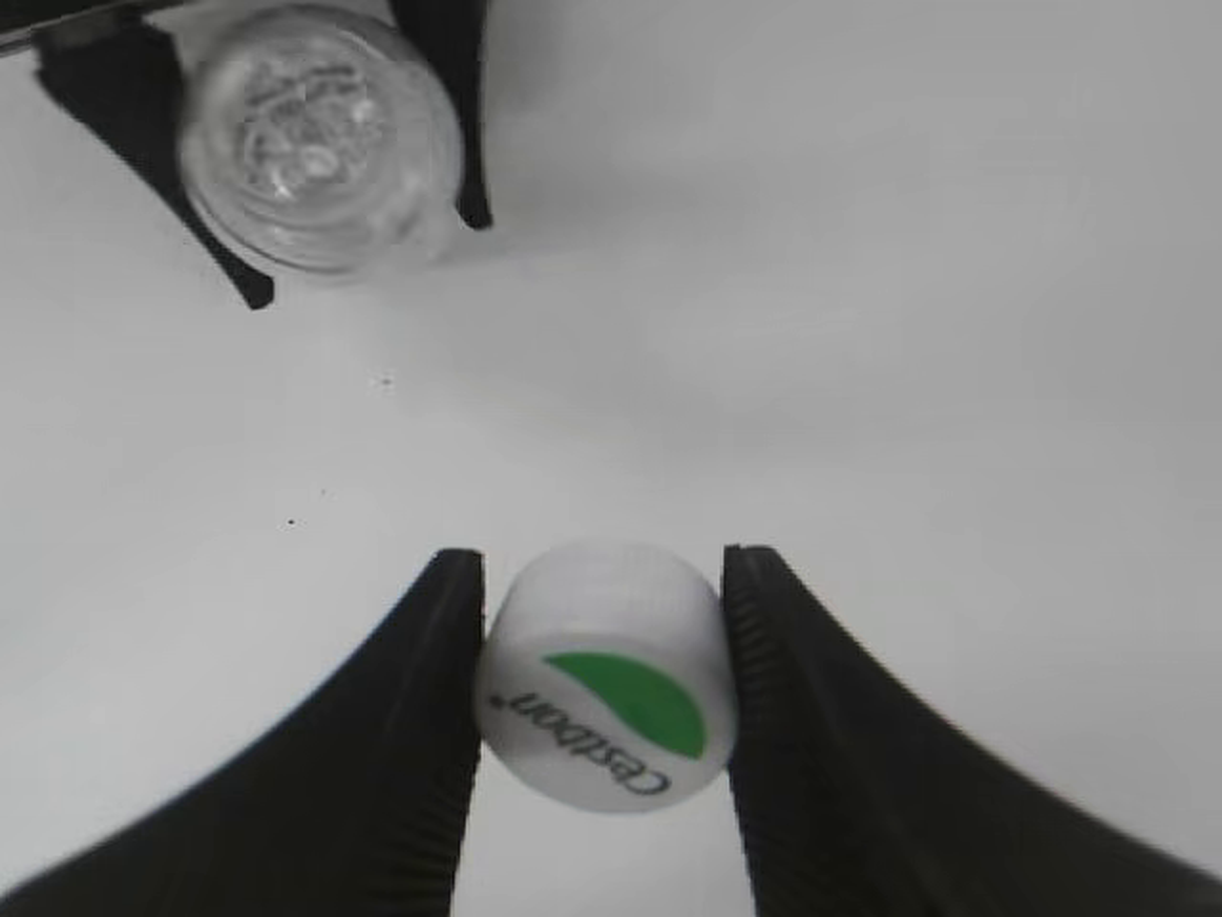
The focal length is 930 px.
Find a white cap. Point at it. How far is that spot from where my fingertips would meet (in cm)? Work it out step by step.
Where the fingertips would meet: pixel (606, 619), depth ~ 12.1 cm
White cap: pixel (602, 681), depth ~ 9.6 cm
Forward = object depth - fingertip depth = 9.6 - 12.1 = -2.5 cm
Right of the fingertips ~ 0.0 cm
Down from the fingertips ~ 0.1 cm
Straight-line distance = sqrt(forward**2 + right**2 + down**2) = sqrt((-2.5)**2 + 0.0**2 + 0.1**2) = 2.5 cm
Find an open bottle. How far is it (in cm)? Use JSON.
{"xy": [319, 136], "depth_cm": 19.5}
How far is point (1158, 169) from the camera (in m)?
0.350
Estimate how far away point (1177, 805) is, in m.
0.394
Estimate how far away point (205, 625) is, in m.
0.303
